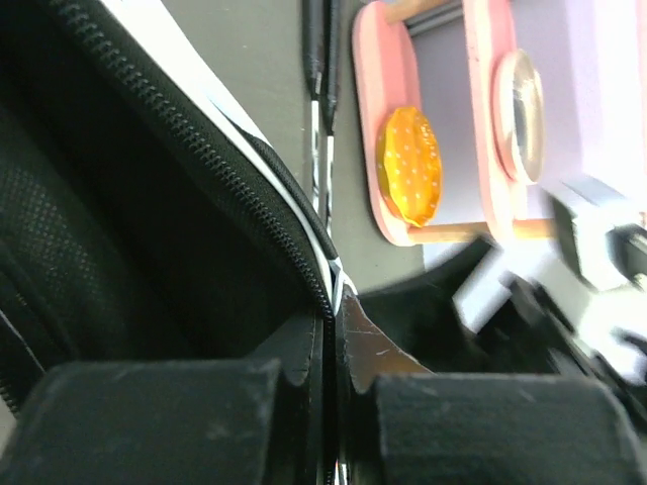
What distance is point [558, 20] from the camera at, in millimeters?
644

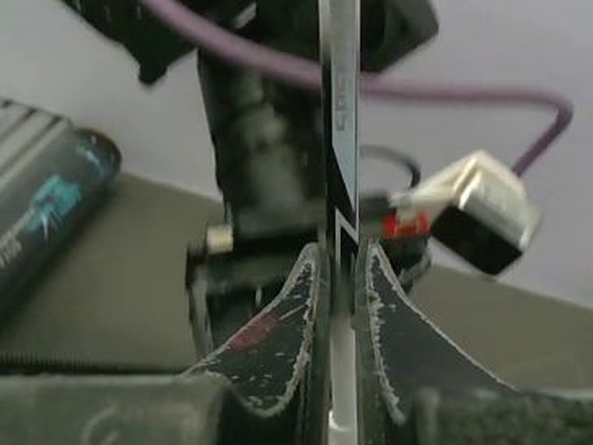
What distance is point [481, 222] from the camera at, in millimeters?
281

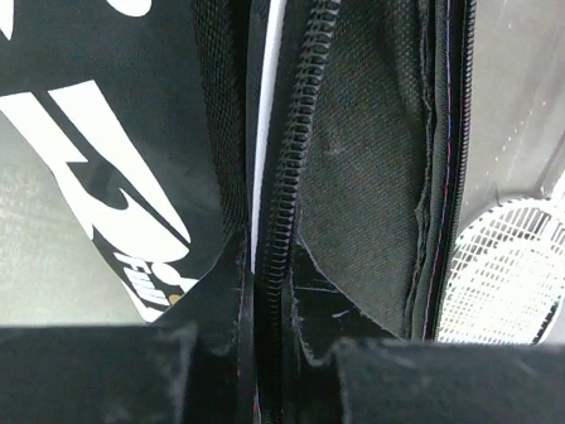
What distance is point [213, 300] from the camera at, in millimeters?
92

